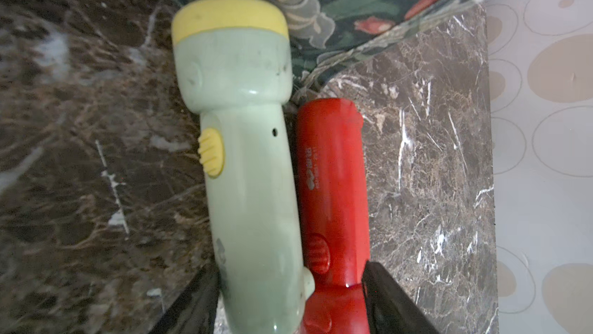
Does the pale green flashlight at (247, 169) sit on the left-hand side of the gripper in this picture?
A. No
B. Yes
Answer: B.
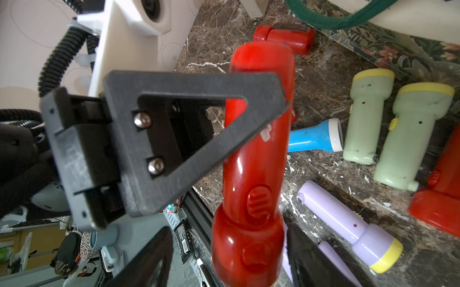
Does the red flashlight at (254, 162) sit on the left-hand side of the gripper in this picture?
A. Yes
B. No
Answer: B.
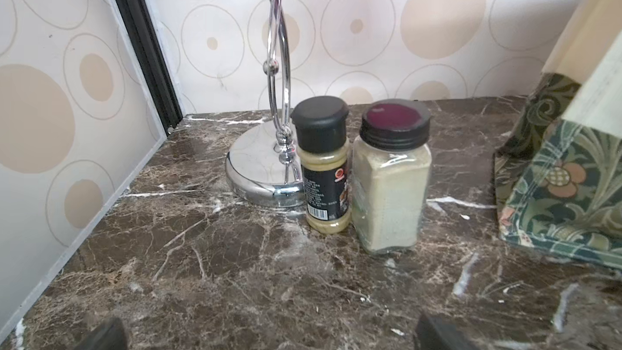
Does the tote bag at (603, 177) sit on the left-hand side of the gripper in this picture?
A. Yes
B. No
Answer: B.
